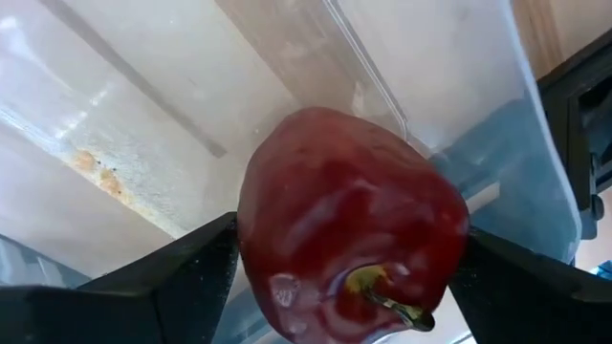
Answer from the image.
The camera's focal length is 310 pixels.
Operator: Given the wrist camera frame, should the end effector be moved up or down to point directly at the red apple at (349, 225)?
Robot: up
